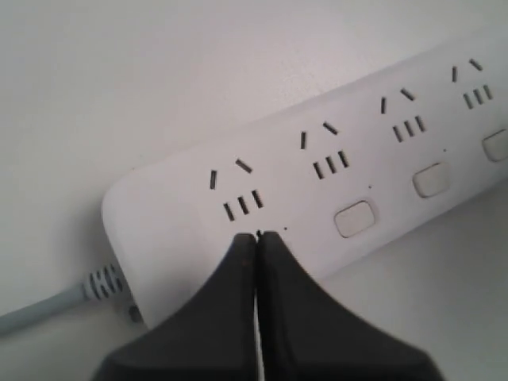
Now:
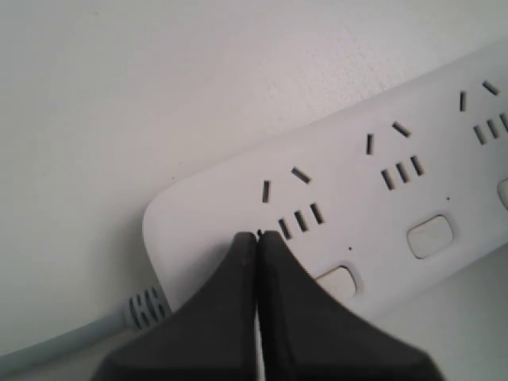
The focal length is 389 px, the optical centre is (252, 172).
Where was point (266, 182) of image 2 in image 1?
[213, 171]
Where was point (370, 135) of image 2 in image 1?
[304, 132]
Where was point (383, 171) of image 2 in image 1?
[315, 163]
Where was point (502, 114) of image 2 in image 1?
[417, 116]
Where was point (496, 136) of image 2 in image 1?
[412, 135]
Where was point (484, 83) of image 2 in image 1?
[402, 90]
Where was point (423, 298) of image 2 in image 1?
[355, 276]
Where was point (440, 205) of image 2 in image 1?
[363, 193]
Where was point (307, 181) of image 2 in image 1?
[249, 171]
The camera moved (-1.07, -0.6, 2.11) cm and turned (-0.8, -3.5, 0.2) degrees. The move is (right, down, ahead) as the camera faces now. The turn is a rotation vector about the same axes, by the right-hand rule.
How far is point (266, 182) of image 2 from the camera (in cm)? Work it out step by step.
In image 1: (213, 171)
Lens distortion: small
Without the rotation = (213, 171) rotated by (0.8, 3.5, -0.2) degrees = (237, 166)
Shift in x = 237 − 266 = -29 px
Pixels from centre = 237 − 252 = -15 px
Depth = (focal length × move right − pixels from centre × move ahead) ÷ shift = (389 × (-1.07) − (-15) × 2.11) ÷ (-29) = (-416.23 − (-31.65)) ÷ (-29) = -384.58 ÷ (-29) = 13.3 cm
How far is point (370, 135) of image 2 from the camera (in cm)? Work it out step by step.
In image 1: (304, 132)
Lens distortion: small
Without the rotation = (304, 132) rotated by (0.8, 3.5, -0.2) degrees = (328, 126)
Shift in x = 328 − 370 = -42 px
Pixels from centre = 328 − 252 = 76 px
Depth = (focal length × move right − pixels from centre × move ahead) ÷ shift = (389 × (-1.07) − 76 × 2.11) ÷ (-42) = (-416.23 − 160.36) ÷ (-42) = -576.59 ÷ (-42) = 13.7 cm
